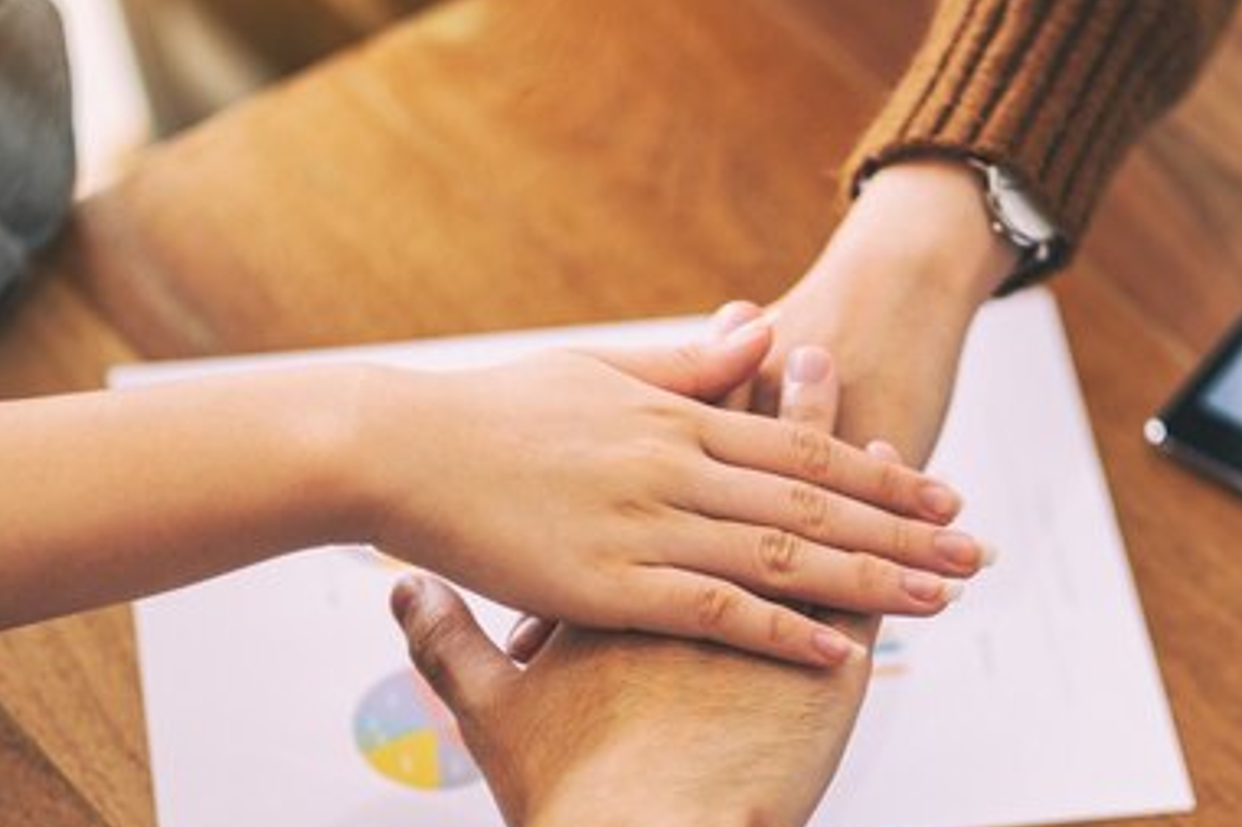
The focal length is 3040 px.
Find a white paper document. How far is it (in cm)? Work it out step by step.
Pixel: (929, 704)
Opposite edges: (155, 684), (1135, 606)
Apparent size = sqrt((1135 - 155)^2 + (684 - 606)^2) = 983 px
Real size: about 27.5 cm
Distance = focal length * real size / apparent size = 3040 * 27.5 / 983 = 85.0 cm
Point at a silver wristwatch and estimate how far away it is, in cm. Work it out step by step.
Pixel: (1021, 227)
Opposite edges: (988, 161), (1044, 276)
Apparent size = sqrt((1044 - 988)^2 + (276 - 161)^2) = 128 px
Real size: about 3.7 cm
Distance = focal length * real size / apparent size = 3040 * 3.7 / 128 = 87.9 cm
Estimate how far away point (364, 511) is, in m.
0.80
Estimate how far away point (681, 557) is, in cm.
80.8
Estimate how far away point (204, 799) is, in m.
0.82
